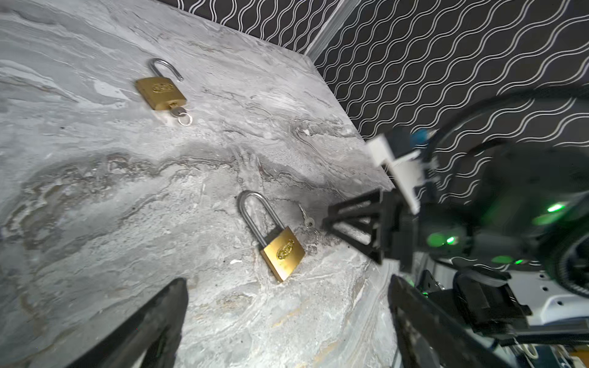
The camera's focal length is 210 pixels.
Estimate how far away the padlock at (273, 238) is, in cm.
26.9
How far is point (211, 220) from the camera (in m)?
0.250
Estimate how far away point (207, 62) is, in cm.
39.3
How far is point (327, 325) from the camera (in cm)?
27.6
